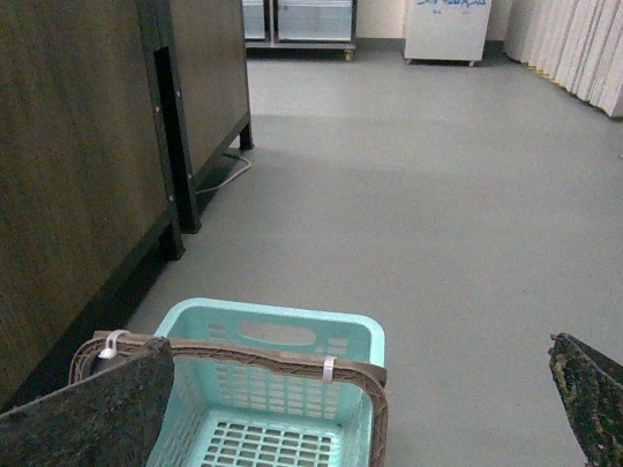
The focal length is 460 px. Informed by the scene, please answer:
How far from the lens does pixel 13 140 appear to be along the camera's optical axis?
0.526 meters

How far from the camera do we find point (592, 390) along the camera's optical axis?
8.3 cm

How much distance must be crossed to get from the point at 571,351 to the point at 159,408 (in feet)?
0.274

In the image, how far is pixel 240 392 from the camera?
63.0 centimetres

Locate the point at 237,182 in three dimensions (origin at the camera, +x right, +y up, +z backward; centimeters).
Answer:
(-21.4, 14.5, -133.3)

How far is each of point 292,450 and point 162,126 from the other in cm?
64.4

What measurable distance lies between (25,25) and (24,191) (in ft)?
0.634

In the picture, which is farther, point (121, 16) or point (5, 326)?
point (121, 16)

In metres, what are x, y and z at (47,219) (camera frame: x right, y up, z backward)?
(-0.336, 0.017, -0.584)

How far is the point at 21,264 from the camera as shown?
53.4 centimetres

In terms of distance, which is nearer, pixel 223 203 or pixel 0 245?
pixel 0 245

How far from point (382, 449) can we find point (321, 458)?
256 millimetres

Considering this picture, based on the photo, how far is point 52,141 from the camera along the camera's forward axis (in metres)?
0.594

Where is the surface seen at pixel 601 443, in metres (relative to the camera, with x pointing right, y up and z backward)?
(0.052, -0.038, -0.080)

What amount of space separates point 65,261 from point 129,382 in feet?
2.016

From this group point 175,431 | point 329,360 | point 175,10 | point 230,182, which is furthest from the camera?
point 230,182

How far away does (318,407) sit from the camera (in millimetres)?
617

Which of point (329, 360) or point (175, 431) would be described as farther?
point (175, 431)

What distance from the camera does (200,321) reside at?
59.5cm

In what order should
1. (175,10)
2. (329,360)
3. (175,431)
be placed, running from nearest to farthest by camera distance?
(329,360) → (175,431) → (175,10)

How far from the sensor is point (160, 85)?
3.060 feet

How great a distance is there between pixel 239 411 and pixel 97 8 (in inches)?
24.69

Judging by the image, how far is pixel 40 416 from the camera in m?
0.066
